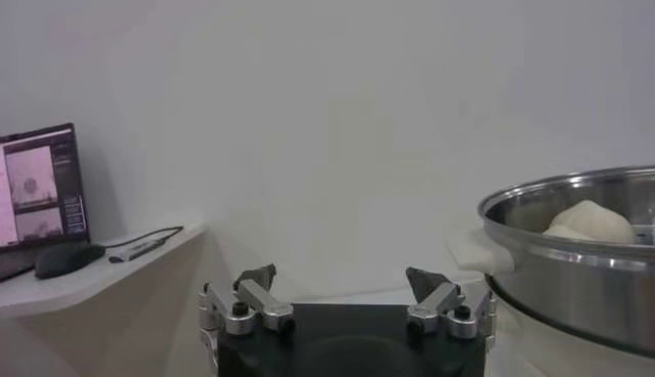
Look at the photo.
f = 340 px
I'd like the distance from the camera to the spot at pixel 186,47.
68.9 cm.
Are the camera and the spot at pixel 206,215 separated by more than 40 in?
No.
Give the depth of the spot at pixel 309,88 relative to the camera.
66.7 cm.
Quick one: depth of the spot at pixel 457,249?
32.4 cm.
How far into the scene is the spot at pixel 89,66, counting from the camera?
72.3 cm.
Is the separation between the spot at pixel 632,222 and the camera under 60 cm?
Yes.
